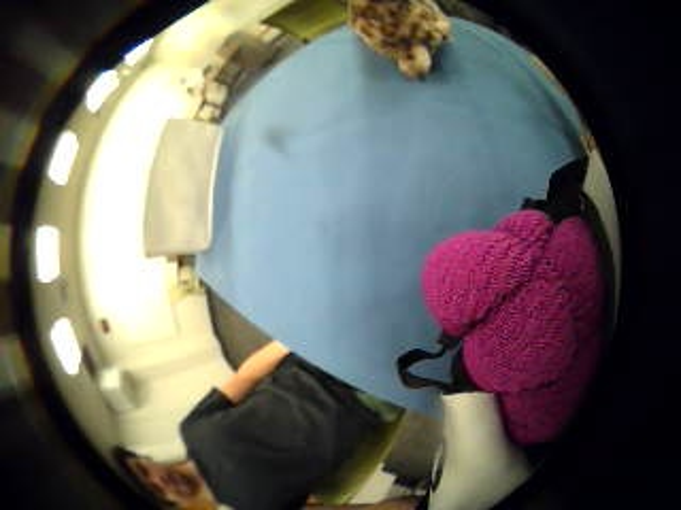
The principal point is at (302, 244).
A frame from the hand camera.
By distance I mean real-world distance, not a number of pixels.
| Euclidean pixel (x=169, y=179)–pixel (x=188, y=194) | 0.054 metres |
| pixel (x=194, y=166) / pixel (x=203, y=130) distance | 0.098 metres |
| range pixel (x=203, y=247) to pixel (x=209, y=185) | 0.142 metres |
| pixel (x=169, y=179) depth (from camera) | 0.270 metres |
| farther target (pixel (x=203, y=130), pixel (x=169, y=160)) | pixel (x=203, y=130) |
